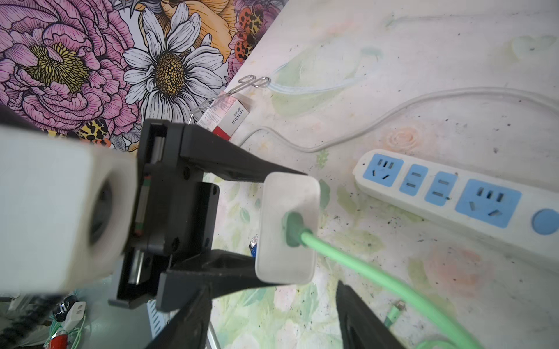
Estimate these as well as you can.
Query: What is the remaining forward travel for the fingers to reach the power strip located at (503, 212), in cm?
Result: 7.9cm
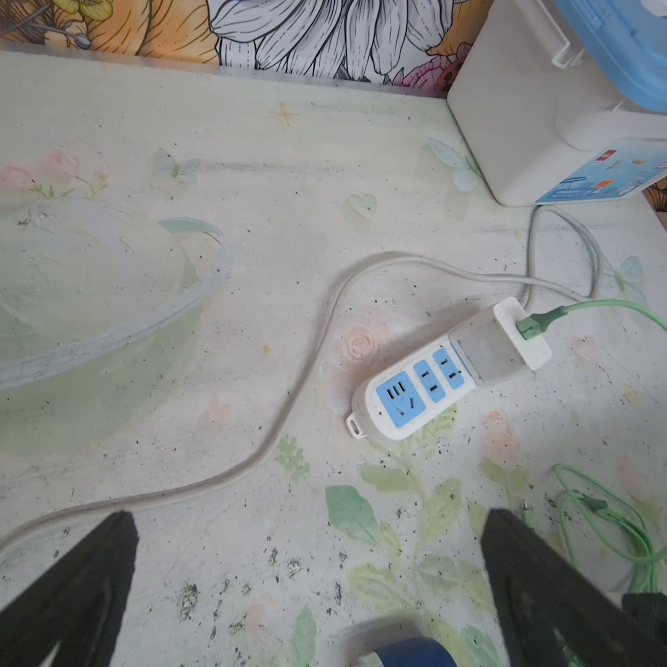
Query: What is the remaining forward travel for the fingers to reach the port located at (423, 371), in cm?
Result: 21.0cm
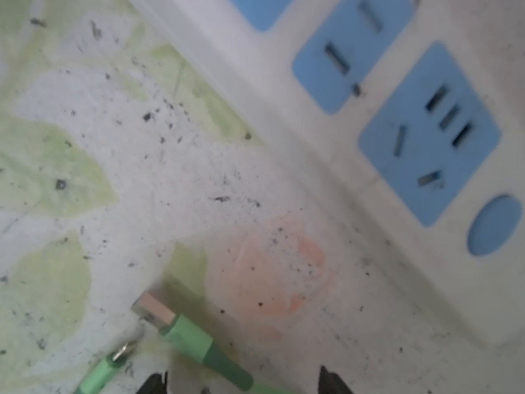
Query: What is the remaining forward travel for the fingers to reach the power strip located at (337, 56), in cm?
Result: 2.1cm
